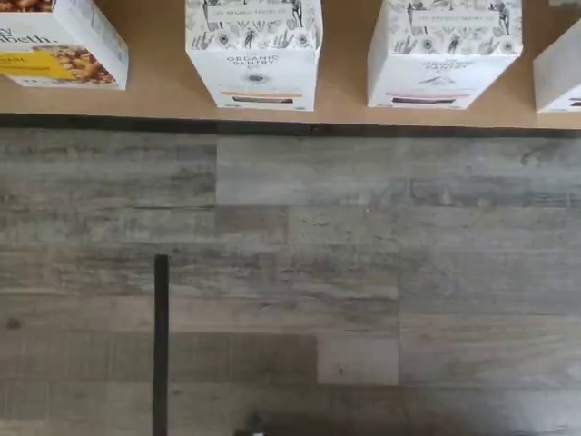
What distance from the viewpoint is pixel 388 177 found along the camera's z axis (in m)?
0.74

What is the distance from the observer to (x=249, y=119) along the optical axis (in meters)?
0.68

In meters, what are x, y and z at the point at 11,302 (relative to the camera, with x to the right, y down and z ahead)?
(-0.386, 0.101, 0.743)

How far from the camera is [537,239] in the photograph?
28.83 inches

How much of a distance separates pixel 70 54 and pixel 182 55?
151mm

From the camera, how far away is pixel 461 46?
49.8 cm

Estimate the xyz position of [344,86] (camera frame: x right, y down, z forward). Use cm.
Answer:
(5.8, -17.6, 68.2)

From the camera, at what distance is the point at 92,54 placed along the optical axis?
575 mm

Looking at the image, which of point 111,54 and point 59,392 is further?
point 59,392

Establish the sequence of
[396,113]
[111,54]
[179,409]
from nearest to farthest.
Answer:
[111,54]
[396,113]
[179,409]

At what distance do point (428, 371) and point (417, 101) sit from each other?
1.136 feet

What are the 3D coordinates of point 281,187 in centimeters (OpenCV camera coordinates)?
(-2.2, -5.6, 74.7)

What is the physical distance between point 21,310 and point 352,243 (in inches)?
17.91

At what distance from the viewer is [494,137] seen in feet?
2.43

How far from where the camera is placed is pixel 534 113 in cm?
67.4

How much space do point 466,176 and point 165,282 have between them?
16.94 inches

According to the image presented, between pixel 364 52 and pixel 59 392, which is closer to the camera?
pixel 364 52

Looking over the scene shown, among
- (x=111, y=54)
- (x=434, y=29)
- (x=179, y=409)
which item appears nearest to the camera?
(x=434, y=29)

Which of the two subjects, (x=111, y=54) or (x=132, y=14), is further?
(x=132, y=14)

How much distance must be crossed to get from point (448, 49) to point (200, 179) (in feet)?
1.25

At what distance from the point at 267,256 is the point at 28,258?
0.32 metres

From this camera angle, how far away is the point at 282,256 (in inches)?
29.08

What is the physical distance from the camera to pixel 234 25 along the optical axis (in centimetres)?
49.7
